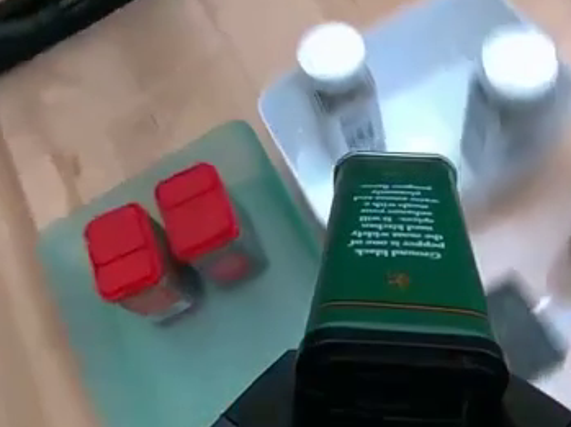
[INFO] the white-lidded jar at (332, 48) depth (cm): 35.0
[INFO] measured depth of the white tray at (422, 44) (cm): 43.6
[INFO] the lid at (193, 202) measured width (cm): 4.7
